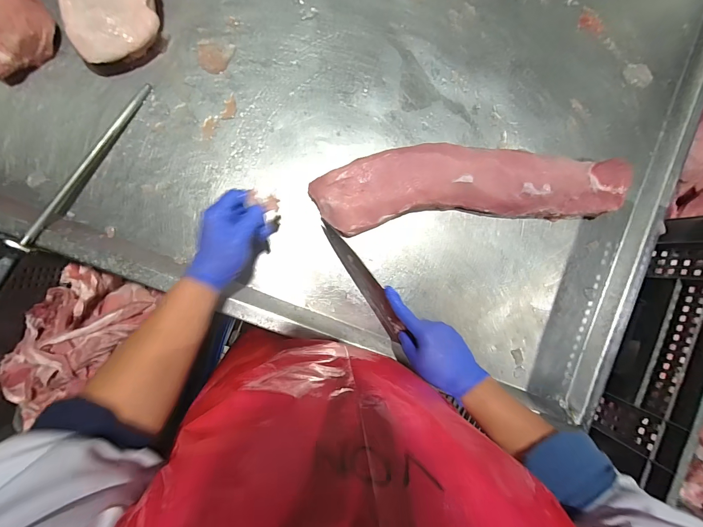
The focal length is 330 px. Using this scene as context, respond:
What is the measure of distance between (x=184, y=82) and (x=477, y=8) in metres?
0.530

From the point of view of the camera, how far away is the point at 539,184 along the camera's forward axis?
1.801 feet

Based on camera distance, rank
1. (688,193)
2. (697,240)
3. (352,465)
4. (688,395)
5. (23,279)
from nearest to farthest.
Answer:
(352,465), (688,395), (697,240), (23,279), (688,193)

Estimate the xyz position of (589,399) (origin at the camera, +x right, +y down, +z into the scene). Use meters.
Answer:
(0.435, 0.249, 0.596)

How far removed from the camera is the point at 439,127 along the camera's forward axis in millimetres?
581

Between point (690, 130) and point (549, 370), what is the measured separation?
519 mm

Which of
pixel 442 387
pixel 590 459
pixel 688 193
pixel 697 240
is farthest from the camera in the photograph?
pixel 688 193

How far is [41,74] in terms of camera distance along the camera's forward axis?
49.9 cm

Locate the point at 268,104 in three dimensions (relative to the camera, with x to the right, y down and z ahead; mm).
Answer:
(-138, -267, 546)

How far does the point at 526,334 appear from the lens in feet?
1.987

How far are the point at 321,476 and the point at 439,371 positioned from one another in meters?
0.269

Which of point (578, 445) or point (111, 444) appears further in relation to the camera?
point (578, 445)

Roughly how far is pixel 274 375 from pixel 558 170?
1.799ft

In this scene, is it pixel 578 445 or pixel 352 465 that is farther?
pixel 578 445

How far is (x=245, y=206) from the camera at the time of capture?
0.419 metres

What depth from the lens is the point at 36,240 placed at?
1.541 ft

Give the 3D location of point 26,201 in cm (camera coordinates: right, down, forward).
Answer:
(-48.6, -9.3, 48.7)

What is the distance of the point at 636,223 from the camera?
61.2cm

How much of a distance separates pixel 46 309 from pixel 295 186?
0.656 meters

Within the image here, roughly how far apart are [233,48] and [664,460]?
3.042ft

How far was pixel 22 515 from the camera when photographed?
0.211 meters

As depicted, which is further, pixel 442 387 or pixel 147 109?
pixel 147 109

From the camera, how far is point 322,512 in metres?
0.196
